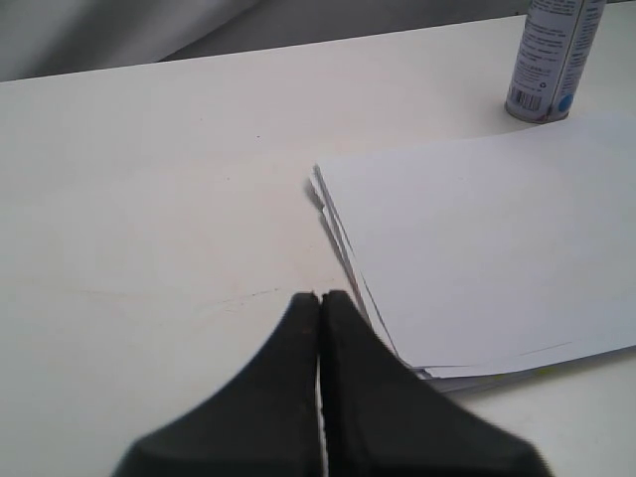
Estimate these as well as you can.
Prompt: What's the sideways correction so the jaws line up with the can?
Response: right: 209 mm

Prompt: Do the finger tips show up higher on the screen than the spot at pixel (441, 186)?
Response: no

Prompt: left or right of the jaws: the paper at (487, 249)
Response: right

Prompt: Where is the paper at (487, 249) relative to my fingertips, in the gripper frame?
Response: right: 118 mm / down: 71 mm / forward: 213 mm

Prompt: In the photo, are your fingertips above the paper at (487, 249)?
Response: no

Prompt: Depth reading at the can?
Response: approximately 443 mm

